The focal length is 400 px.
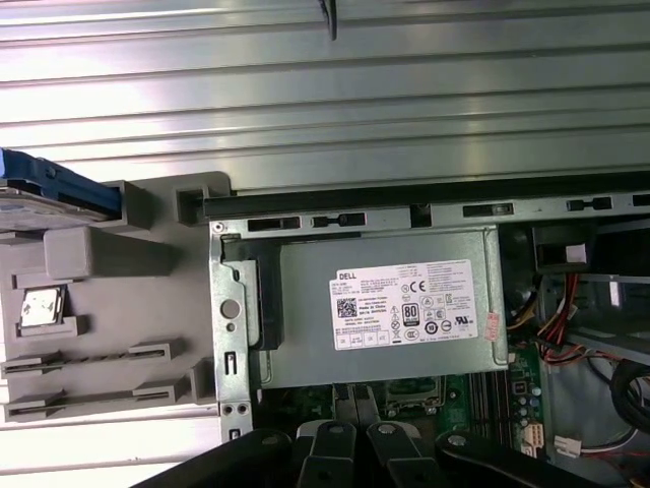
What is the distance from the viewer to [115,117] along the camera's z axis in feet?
1.24

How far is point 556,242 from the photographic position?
0.725ft

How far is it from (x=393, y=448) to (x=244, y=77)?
0.36m

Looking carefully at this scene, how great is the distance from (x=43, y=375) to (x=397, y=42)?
0.45 m

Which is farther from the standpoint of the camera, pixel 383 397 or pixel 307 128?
pixel 307 128

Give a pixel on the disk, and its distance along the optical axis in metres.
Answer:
[56, 189], 0.251 metres

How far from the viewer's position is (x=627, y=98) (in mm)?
384

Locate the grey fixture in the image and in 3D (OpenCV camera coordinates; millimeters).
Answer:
[113, 306], at (-192, 52, 363)

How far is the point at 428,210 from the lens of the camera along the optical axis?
209 millimetres

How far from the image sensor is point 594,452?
1.200 feet

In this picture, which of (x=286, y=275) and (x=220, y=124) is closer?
(x=286, y=275)

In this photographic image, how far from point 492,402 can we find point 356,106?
11.60 inches

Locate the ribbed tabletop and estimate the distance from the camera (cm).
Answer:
[335,113], 38.0 cm

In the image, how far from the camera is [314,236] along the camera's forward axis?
210 mm

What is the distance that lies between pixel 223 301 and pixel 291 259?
4.1 centimetres

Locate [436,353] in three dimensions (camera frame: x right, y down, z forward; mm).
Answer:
(60, 56, 215)

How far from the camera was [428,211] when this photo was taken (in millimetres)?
209

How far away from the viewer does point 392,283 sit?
0.708 ft

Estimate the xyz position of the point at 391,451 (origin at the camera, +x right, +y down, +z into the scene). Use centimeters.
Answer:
(1.6, 5.0, 9.8)
